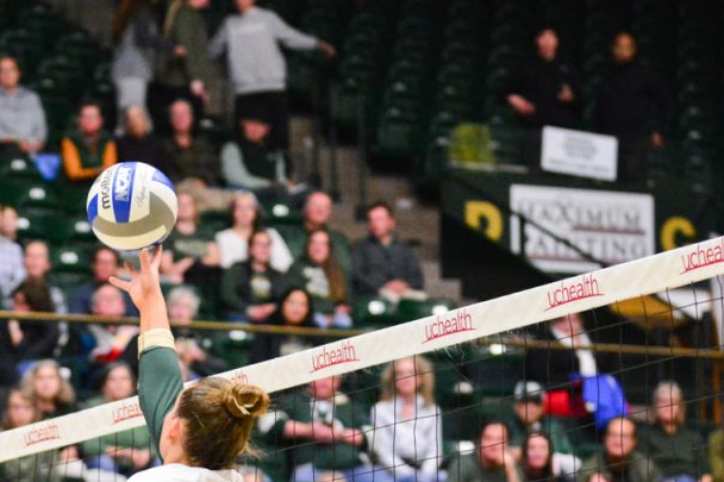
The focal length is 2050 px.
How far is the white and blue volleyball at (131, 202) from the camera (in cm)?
671.1
